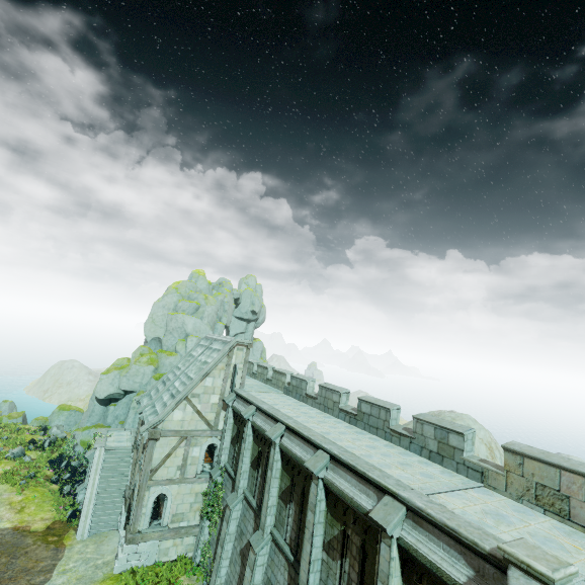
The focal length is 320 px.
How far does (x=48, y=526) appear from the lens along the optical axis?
21921 mm

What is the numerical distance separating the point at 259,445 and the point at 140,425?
45.3ft

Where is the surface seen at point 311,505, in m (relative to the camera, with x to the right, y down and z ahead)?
(0.69, 7.78, 11.81)

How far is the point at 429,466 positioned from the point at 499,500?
246 cm

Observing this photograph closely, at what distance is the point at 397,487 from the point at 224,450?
14825 millimetres

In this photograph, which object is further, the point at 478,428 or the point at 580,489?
the point at 478,428

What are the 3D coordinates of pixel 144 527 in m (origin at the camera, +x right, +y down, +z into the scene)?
(-8.63, 13.91, 19.46)

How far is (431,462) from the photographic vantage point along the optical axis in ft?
40.0

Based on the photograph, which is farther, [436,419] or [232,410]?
[232,410]

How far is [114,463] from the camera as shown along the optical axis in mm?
25596

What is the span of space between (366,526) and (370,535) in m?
0.24

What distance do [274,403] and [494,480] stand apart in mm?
11998

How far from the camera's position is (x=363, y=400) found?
16.1m

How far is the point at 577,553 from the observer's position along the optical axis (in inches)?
282

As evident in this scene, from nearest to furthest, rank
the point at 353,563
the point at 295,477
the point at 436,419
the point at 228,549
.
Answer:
the point at 353,563 < the point at 436,419 < the point at 295,477 < the point at 228,549

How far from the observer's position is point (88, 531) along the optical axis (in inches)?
850

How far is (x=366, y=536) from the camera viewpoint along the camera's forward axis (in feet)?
32.2

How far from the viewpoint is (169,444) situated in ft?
67.0

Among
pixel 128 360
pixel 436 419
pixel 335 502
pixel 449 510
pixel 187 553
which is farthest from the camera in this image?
pixel 128 360

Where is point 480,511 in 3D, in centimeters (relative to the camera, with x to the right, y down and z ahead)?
(502, 593, 862)

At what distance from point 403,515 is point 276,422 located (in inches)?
331

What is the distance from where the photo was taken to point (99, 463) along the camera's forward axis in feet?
81.8

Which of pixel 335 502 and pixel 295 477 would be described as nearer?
pixel 335 502
